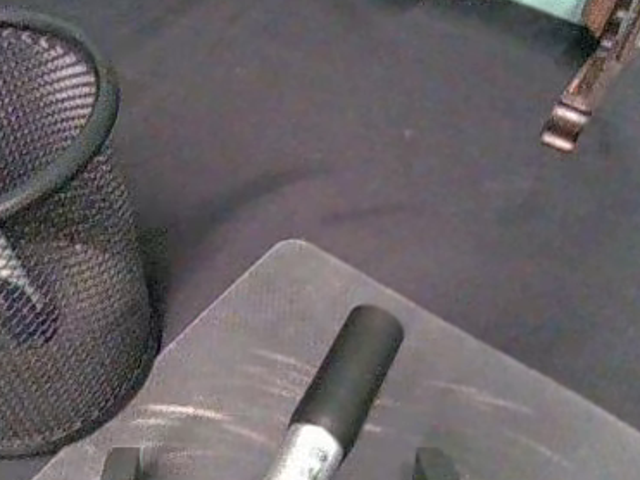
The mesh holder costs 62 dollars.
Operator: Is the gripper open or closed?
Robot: The gripper appears to be open, with its two dark tips apart at the bottom edge.
Operator: I want to know how far the spot at <304, 451> is from the camera. [centimetres]
Robot: It's roughly 18.3 cm from the lens.
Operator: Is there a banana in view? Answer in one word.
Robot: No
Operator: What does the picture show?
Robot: A black-capped marker with a silver body lies on a scuffed grey mat, with a black mesh holder to the left and a brownish metallic object at the top right, all on a dark surface.
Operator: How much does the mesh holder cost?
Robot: 62 dollars
